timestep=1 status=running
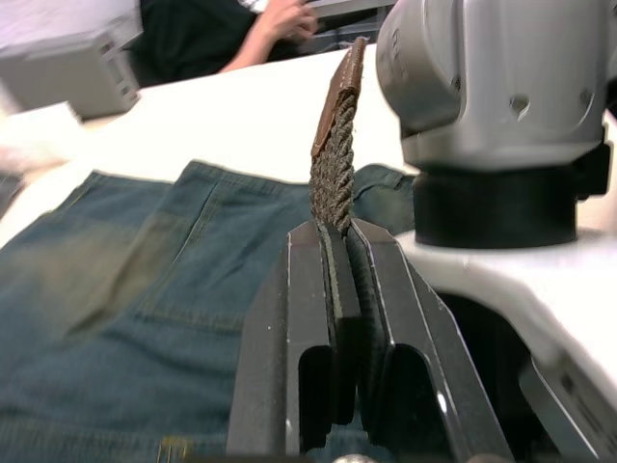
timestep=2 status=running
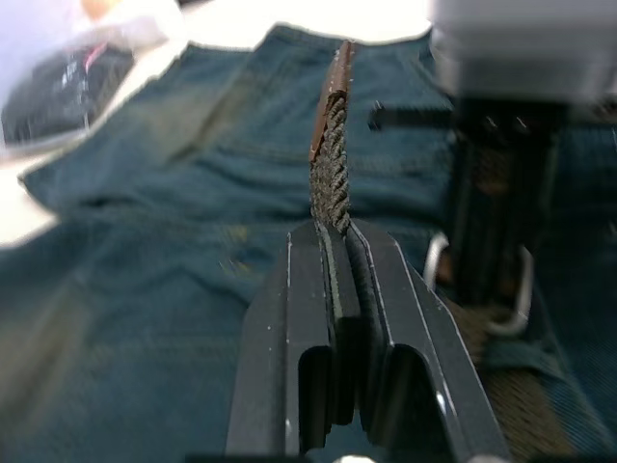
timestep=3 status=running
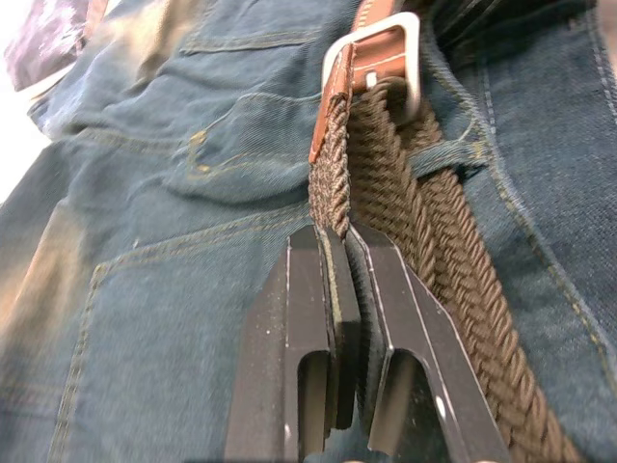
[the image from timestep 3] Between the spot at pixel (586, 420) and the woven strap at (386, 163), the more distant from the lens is the woven strap at (386, 163).
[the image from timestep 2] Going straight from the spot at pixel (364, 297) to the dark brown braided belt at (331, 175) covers 1.8 in.
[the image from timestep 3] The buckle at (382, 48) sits 5.4 in from the camera.
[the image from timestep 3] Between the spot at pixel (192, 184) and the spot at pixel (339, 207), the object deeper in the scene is the spot at pixel (192, 184).
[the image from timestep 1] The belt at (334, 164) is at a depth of 4.2 in.
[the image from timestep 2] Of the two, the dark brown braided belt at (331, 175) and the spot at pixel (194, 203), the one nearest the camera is the dark brown braided belt at (331, 175).
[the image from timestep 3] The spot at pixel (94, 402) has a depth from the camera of 7.8 in.
